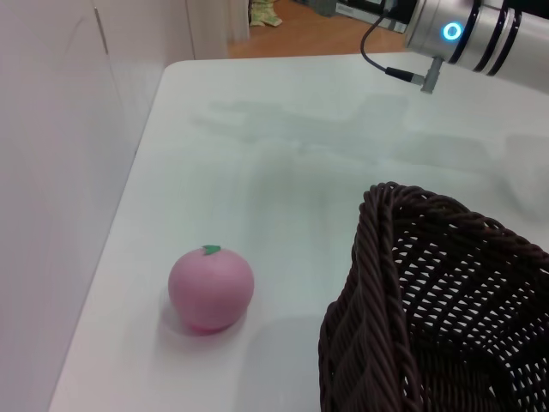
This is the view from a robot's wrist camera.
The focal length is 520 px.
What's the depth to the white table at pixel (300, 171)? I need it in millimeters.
565

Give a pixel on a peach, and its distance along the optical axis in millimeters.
(210, 288), 364 mm

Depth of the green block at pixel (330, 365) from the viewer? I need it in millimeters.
Not visible

